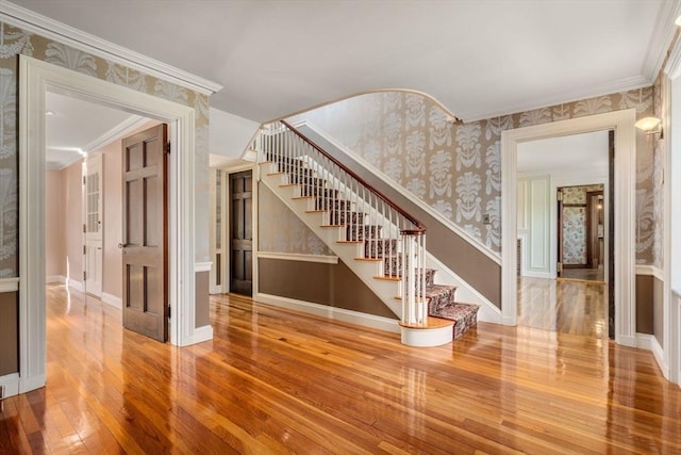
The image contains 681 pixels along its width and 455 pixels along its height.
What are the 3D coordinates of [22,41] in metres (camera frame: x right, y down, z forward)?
(-2.06, -1.21, 2.13)

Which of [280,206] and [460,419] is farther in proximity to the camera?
[280,206]

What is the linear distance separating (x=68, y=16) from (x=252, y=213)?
3190 mm

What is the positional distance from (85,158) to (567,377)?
7171 millimetres

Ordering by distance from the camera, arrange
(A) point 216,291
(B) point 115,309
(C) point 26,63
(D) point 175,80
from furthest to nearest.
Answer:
(A) point 216,291
(B) point 115,309
(D) point 175,80
(C) point 26,63

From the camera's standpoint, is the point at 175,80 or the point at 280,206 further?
the point at 280,206

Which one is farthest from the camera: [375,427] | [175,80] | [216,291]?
[216,291]

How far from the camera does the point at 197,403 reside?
80.0 inches

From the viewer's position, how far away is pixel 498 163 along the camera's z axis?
148 inches

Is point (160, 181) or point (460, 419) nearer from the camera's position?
point (460, 419)

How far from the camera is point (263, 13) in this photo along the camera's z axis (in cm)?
208

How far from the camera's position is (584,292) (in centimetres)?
573

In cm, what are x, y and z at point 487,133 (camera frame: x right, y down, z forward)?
(172, -109, 384)

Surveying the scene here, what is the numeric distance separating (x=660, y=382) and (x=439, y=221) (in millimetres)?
2430

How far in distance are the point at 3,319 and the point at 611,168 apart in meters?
5.28

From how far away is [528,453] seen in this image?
158 cm

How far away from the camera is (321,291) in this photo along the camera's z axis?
13.8 ft

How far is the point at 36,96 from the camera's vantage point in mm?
2180

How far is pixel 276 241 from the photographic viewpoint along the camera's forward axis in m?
4.73

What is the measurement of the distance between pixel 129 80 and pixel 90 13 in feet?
1.92

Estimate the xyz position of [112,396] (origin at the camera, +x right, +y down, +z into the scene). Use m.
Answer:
(-1.47, 1.09, 2.12)

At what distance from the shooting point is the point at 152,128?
3.17m

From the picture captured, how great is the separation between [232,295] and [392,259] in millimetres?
2935
